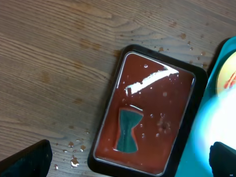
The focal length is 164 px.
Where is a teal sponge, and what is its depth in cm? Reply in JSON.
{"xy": [128, 130], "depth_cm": 36.1}
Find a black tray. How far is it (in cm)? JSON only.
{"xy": [106, 126], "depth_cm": 36.2}
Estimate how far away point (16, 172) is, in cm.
6.7
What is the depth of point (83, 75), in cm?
35.4
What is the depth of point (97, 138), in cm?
36.1
